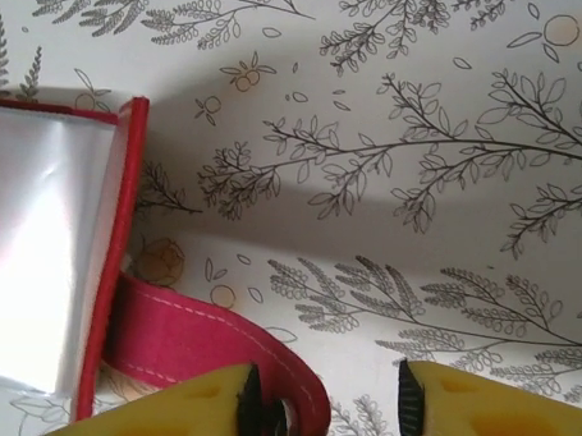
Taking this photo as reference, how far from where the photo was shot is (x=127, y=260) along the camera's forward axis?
0.182 m

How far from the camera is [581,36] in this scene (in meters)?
0.129

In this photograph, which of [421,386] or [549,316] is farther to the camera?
[549,316]

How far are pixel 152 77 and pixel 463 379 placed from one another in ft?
0.470

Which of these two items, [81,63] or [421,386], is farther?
[81,63]

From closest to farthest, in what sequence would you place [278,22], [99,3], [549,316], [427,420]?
[427,420], [549,316], [278,22], [99,3]

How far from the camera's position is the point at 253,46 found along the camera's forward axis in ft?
0.532

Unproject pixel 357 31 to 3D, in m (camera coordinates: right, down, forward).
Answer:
(0.020, -0.058, 0.150)

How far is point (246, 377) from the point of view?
0.281ft

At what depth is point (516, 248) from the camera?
0.452 feet

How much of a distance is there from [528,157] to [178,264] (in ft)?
0.384

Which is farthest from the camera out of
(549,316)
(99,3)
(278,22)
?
(99,3)

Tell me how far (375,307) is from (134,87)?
0.367 feet

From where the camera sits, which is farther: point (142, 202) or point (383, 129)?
point (142, 202)

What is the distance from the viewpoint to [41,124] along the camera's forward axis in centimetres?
16.9

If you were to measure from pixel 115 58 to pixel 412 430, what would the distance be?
6.20 inches

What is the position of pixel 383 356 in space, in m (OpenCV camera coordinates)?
(0.028, 0.042, 0.152)

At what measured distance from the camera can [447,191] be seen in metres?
0.143

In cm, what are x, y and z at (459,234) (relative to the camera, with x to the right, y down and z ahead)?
(4.9, 0.5, 14.3)

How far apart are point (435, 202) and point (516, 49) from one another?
0.049 m

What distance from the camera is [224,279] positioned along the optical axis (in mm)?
169

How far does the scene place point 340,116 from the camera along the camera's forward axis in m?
0.153

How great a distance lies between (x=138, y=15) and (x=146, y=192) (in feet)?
0.205
